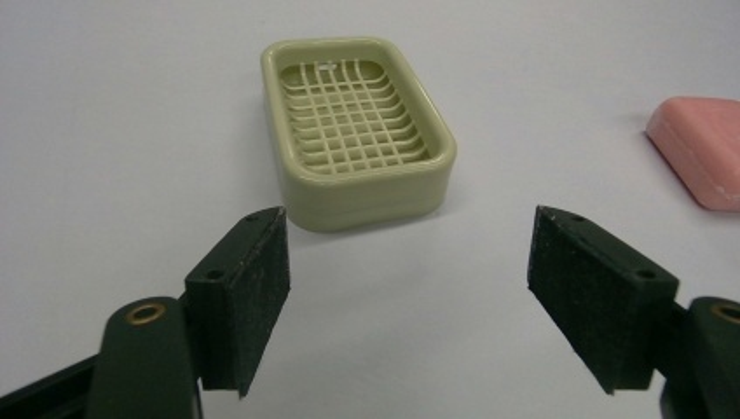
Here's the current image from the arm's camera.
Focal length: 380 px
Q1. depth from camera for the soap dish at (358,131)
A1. 0.213 m

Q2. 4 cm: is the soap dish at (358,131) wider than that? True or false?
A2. true

